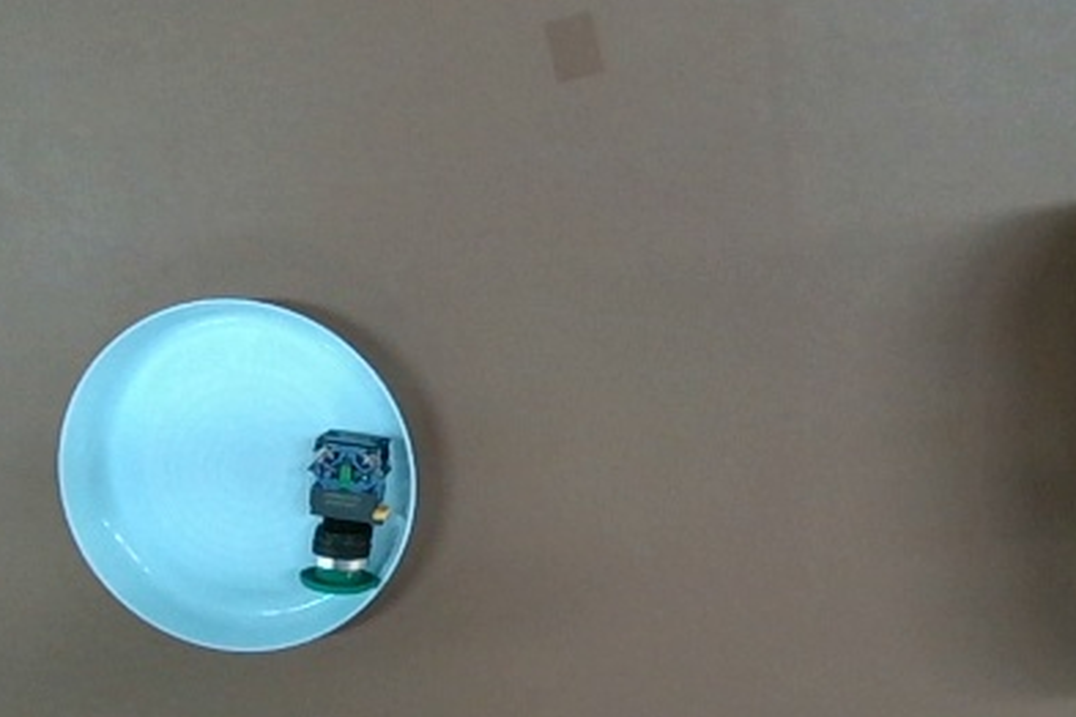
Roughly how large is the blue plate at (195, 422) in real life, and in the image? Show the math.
Actual size ≈ 18.3 cm
Edges: (58, 474), (412, 474)
Apparent size = 412 - 58 = 354 px
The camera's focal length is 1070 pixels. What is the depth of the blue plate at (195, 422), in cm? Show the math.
Depth = focal length * actual size / apparent size = 1070 * 18.3 / 354 = 55.3 cm
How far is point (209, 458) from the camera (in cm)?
55.2
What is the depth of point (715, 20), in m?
0.51
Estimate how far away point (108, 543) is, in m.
0.56
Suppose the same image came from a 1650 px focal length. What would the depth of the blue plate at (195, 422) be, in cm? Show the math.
Depth = focal length * actual size / apparent size = 1650 * 18.3 / 354 = 85.3 cm
